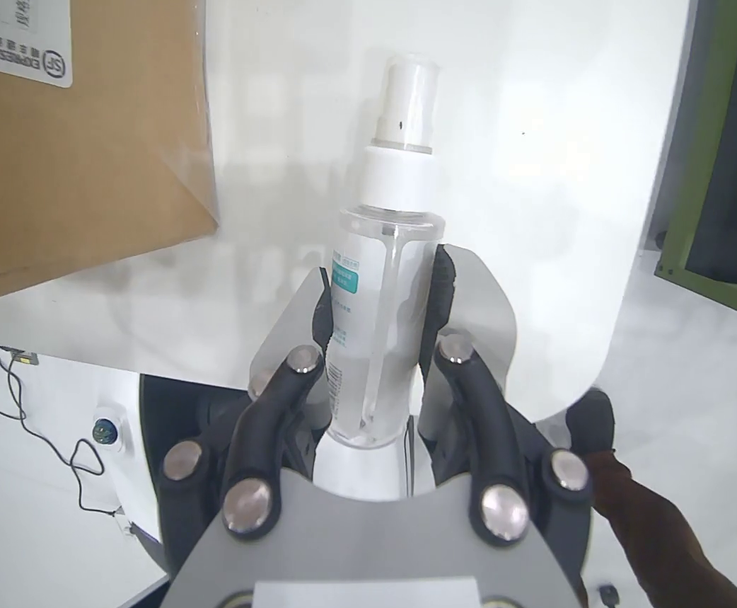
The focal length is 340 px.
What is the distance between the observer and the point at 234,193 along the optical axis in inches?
6.57

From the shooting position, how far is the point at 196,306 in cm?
19.4

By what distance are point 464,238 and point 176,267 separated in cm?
15.4

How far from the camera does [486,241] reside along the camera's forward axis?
0.153 meters

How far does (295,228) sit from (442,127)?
84 mm

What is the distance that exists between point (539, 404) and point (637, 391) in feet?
2.809

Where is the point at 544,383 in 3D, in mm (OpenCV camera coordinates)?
(88, 40, 168)

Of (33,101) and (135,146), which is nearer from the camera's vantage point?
(33,101)

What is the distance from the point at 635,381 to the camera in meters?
0.783

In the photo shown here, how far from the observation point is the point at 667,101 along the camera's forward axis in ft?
0.398

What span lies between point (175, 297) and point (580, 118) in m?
0.222

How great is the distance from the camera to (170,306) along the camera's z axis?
0.197 m

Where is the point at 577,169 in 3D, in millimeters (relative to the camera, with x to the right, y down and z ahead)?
(90, -58, 136)

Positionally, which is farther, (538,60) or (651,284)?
(651,284)

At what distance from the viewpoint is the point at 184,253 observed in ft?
0.601

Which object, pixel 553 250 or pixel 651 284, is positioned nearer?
pixel 553 250

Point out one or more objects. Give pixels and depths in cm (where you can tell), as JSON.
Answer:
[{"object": "clear spray bottle", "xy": [385, 269]}, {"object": "box", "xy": [71, 127], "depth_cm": 9.3}]

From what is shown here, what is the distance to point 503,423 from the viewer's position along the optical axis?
7.1 cm
